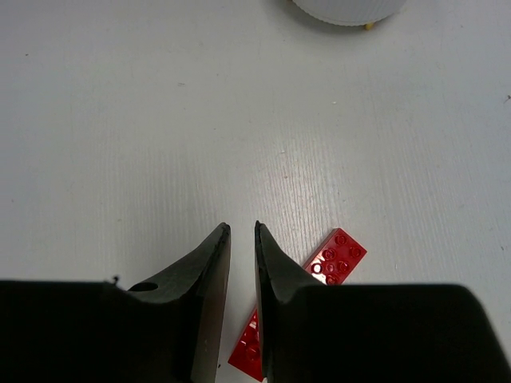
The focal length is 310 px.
distance from fingertips to the red lego @ (334, 259):
141 mm
